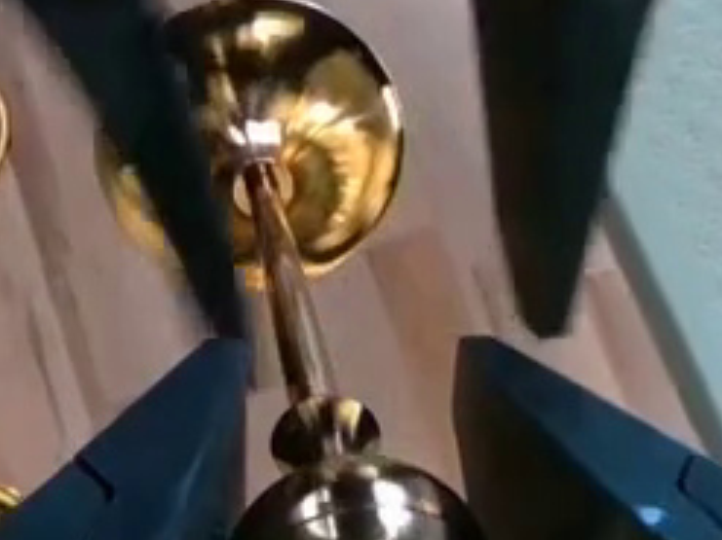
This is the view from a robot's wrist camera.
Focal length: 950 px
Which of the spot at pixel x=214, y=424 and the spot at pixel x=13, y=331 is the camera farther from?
the spot at pixel x=13, y=331

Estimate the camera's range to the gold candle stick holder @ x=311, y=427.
roughly 4.0 in

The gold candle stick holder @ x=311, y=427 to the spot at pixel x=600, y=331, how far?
roughly 14.1 in

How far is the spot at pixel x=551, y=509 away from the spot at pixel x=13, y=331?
roughly 12.9 in

